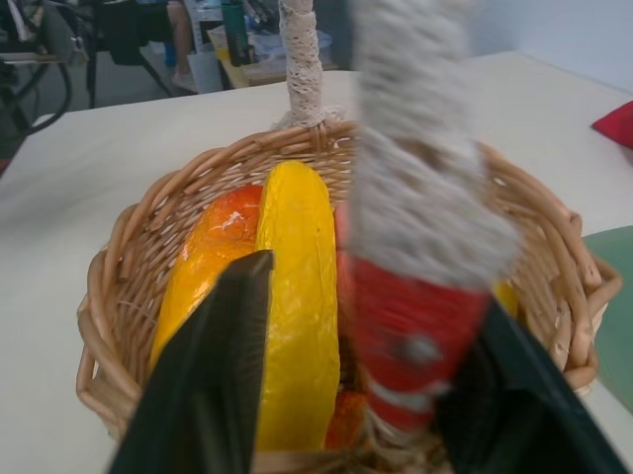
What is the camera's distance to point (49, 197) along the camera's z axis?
0.389 m

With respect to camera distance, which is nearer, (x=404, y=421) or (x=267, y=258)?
(x=404, y=421)

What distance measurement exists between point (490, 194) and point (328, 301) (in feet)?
0.373

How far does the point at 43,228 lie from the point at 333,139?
0.943 feet

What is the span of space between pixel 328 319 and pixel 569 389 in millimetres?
90

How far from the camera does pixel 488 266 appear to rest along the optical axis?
64 mm

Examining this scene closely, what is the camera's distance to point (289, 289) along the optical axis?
0.473ft

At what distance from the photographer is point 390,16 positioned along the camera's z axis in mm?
60

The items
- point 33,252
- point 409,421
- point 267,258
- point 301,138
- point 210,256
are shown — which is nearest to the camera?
point 409,421

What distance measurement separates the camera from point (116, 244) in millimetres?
173

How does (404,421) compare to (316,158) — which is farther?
(316,158)

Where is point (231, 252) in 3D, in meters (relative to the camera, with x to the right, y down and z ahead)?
(-0.035, 0.007, 0.171)

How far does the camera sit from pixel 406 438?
7.0cm

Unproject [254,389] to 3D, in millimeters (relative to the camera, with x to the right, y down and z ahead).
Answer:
(-11, 29, 74)

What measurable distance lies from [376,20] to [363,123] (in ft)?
0.052

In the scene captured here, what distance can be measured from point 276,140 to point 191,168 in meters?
0.051

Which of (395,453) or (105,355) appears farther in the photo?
(105,355)

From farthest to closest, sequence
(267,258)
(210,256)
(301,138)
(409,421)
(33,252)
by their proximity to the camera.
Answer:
1. (33,252)
2. (301,138)
3. (210,256)
4. (267,258)
5. (409,421)

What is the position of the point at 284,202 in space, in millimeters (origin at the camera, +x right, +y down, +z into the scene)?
(-12, -15, 173)

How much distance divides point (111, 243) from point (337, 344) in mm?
108

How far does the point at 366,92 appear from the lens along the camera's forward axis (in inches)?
2.49

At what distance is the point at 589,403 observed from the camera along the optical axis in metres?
0.207

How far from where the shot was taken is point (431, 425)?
6.9 centimetres
